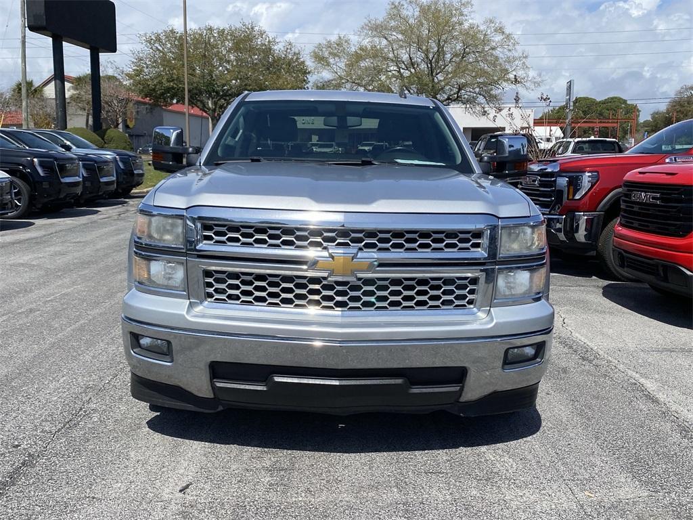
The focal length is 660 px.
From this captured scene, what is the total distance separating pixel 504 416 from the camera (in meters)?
3.75

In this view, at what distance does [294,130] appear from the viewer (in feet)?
14.8

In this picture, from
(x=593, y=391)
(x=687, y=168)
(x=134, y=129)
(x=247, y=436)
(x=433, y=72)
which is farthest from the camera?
(x=134, y=129)

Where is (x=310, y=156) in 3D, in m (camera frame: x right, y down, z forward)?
(-0.23, -0.67, 4.29)

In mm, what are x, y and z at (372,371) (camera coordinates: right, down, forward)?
(114, 486, 2885)

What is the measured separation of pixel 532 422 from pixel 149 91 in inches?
1691

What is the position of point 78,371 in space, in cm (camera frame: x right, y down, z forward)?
(-173, 72, 427)

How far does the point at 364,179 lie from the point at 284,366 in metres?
1.07

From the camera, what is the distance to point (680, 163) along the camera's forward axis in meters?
6.04

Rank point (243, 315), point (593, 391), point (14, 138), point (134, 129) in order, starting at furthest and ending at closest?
point (134, 129) > point (14, 138) > point (593, 391) > point (243, 315)

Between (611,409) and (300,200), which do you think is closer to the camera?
(300,200)

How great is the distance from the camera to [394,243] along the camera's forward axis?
2881 millimetres

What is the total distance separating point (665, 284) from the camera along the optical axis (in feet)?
18.5

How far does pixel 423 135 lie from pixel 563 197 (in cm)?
367

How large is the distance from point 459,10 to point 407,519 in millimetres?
44328

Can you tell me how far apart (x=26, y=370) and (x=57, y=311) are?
159cm

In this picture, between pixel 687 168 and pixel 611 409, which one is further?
pixel 687 168

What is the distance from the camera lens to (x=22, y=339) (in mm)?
4949

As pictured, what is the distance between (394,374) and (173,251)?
112cm

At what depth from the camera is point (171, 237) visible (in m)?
2.94

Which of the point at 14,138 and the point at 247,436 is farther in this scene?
the point at 14,138

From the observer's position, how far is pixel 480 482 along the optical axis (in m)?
3.00

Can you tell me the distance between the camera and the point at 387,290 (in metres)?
2.93
